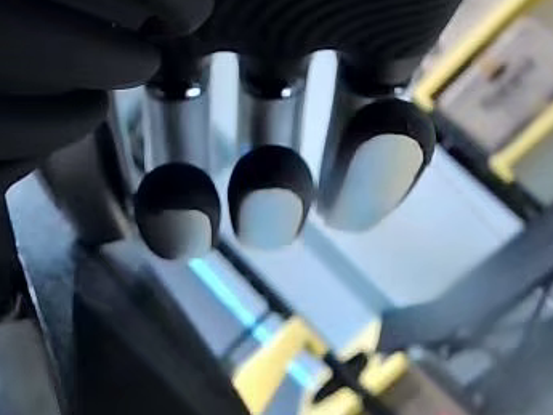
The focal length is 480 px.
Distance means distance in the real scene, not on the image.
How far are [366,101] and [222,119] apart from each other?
0.035 meters

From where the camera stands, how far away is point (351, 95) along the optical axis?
99 millimetres

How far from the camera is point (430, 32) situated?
0.089 m

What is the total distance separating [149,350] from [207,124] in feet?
0.172

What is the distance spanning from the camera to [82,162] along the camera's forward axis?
0.093 metres

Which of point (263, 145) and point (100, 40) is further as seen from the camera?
point (263, 145)

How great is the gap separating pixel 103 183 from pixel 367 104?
2.20 inches

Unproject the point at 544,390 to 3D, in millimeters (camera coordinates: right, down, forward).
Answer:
(720, 499, 1395)

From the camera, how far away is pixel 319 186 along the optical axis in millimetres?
119

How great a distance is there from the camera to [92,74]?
0.060 meters

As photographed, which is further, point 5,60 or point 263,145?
point 263,145

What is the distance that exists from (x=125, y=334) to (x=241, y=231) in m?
0.035

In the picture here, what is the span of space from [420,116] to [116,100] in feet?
0.199

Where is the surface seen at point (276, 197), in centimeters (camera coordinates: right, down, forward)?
(0.0, -0.2, 10.7)

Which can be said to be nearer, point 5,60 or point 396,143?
point 5,60

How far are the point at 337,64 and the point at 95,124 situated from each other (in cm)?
4.8

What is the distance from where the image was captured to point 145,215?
103 millimetres

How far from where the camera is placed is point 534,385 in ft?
4.755

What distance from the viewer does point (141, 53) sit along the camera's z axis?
0.064 m

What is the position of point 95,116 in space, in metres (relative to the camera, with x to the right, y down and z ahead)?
(-0.027, -0.014, 0.071)

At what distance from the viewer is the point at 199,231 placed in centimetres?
10.7
